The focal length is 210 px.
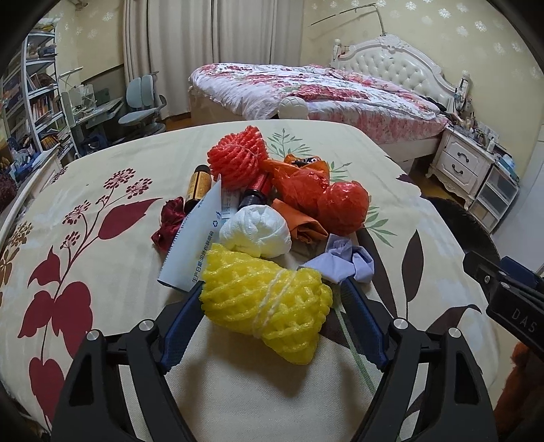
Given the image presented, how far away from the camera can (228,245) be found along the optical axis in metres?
0.13

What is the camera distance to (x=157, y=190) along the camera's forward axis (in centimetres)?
22.0

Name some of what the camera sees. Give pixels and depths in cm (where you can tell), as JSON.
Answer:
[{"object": "white packet", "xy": [201, 245], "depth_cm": 13.3}, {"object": "yellow foam net", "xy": [265, 306]}, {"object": "white wad", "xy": [255, 235], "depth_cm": 12.4}, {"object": "red foam net", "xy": [238, 160]}, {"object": "table", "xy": [130, 272], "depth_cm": 14.4}, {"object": "purple crumpled paper", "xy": [343, 262], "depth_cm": 13.8}]

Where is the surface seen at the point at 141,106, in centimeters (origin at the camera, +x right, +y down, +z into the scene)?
(-148.3, -137.9, 170.4)

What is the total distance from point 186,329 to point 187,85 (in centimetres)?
293.2

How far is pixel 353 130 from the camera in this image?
0.39 metres

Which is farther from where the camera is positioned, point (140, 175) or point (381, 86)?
point (381, 86)

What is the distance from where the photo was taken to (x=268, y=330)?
0.290 feet

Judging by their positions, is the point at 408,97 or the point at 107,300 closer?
the point at 107,300

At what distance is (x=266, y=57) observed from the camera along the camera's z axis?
2.23m

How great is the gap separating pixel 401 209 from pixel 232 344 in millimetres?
224

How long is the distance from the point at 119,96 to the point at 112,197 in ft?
9.05

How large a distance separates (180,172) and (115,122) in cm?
265.1

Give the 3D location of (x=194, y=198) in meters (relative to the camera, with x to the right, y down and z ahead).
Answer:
(-0.069, -0.026, 0.172)

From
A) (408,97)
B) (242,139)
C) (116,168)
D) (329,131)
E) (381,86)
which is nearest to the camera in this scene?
(242,139)

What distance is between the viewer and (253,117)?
2.023ft

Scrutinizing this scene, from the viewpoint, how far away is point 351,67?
1976 mm

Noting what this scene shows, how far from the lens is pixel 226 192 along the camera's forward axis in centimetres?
19.5
